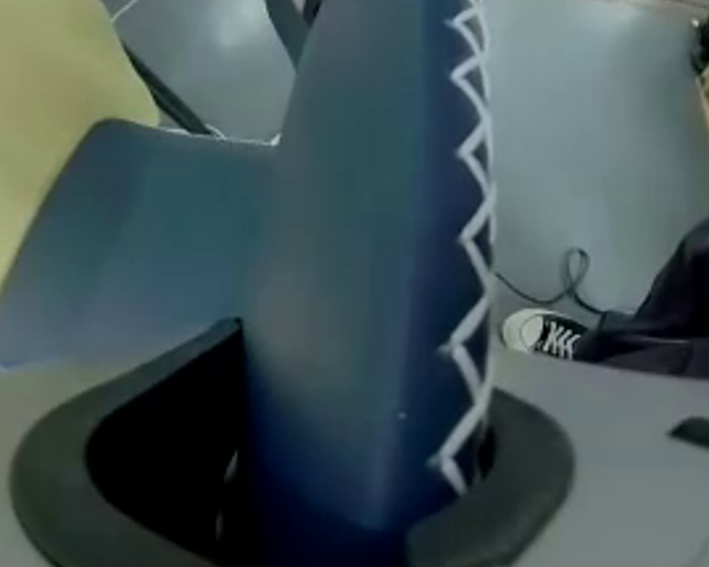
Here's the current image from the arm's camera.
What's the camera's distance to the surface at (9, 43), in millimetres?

291 millimetres

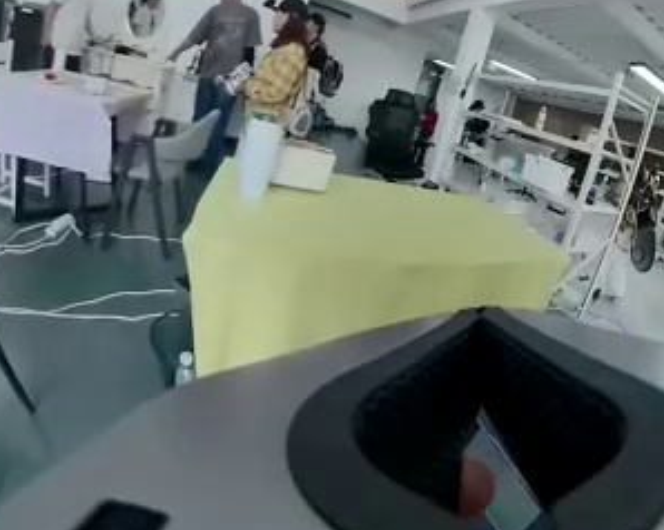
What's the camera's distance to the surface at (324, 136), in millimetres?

6169 millimetres

